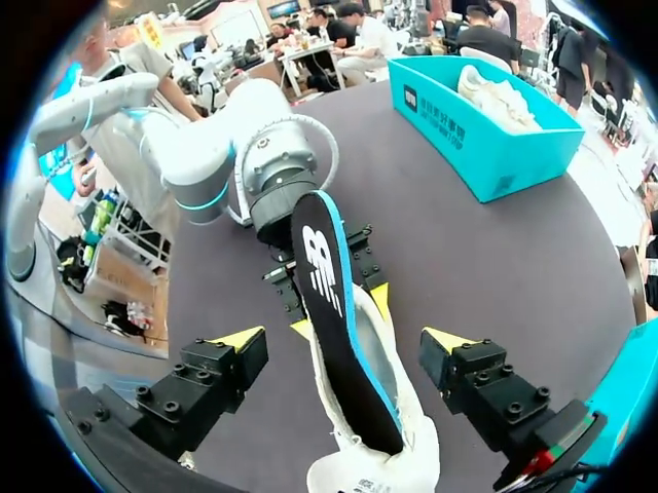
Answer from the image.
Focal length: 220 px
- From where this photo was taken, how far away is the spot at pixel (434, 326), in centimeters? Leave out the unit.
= 24.0
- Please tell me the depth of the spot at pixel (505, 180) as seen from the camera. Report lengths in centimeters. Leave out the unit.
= 24.8
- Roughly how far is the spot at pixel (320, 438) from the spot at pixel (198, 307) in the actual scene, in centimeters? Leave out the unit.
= 30.3
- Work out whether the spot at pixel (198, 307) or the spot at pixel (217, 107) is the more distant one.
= spot at pixel (217, 107)
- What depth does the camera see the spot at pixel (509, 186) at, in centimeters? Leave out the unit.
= 26.6
